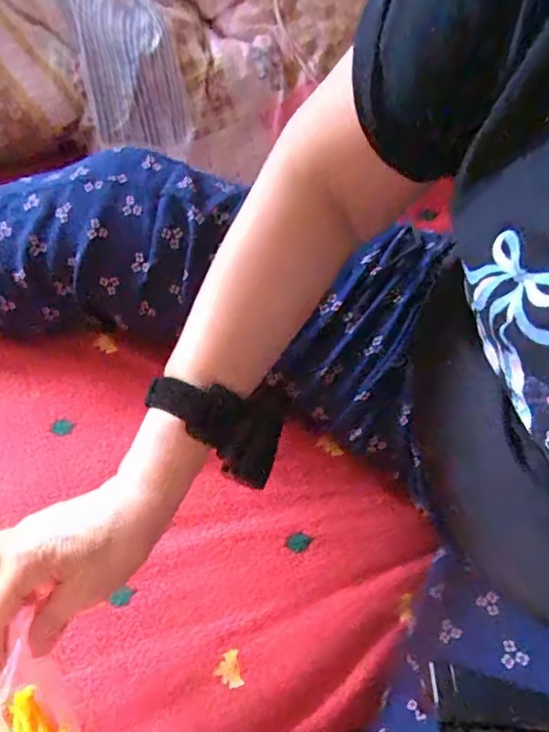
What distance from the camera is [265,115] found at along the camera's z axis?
0.576 m

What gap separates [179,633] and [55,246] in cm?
32.7

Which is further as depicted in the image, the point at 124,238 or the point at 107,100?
the point at 107,100

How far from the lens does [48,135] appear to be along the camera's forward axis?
0.569 m

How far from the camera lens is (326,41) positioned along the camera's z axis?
0.578 meters

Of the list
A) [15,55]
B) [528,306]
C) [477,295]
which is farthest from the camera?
[15,55]

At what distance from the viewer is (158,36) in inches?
20.98

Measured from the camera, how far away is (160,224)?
431 millimetres

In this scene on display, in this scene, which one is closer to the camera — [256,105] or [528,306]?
[528,306]

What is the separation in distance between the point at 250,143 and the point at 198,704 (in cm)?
51.7

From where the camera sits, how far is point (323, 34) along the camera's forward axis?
57.6cm

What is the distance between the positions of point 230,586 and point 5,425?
24.9 centimetres

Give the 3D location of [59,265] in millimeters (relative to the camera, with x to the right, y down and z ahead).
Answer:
(-180, -80, 446)

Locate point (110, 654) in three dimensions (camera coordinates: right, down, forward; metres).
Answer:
(-0.128, 0.225, 0.381)

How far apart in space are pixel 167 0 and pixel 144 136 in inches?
4.45

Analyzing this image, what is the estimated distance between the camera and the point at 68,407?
1.566 ft

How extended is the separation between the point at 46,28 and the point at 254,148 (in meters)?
0.227

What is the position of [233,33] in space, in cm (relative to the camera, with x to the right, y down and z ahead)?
(-4.3, -31.5, 56.5)

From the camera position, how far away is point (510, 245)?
0.253 meters

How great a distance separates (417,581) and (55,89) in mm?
576

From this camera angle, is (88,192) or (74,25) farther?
(74,25)

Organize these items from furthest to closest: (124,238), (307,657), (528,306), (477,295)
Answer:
(124,238)
(307,657)
(477,295)
(528,306)

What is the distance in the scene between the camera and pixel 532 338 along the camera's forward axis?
24.3 cm
